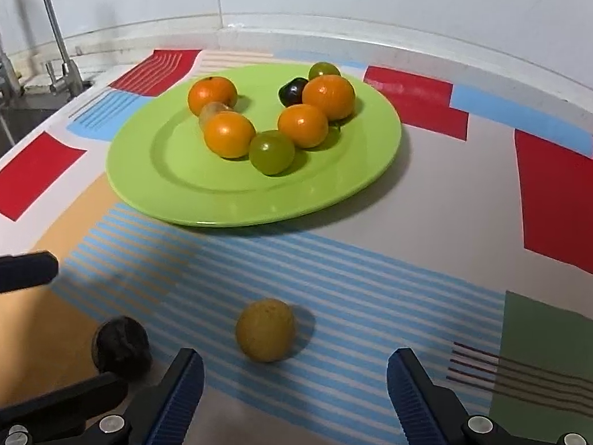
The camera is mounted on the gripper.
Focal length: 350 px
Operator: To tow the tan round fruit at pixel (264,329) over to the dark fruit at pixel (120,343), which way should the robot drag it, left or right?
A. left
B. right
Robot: A
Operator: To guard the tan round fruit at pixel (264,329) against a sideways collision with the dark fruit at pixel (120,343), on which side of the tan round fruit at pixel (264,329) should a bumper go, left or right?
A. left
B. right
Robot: A
